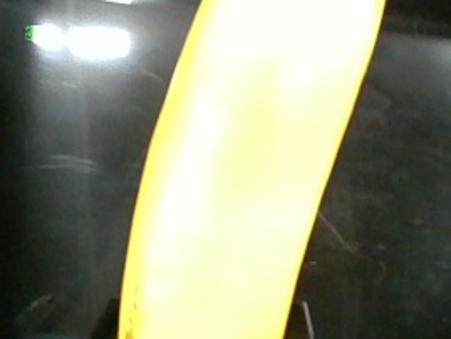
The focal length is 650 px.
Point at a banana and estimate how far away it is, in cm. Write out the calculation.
Location: (275, 56)
Opposite edges: (148, 159), (319, 201)
Apparent size = sqrt((319 - 148)**2 + (201 - 159)**2) = 176 px
True size ~ 3.5 cm
Depth = focal length * true size / apparent size = 650 * 3.5 / 176 = 12.9 cm
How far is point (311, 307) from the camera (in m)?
0.31
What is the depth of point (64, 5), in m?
0.31
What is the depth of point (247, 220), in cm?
12.5
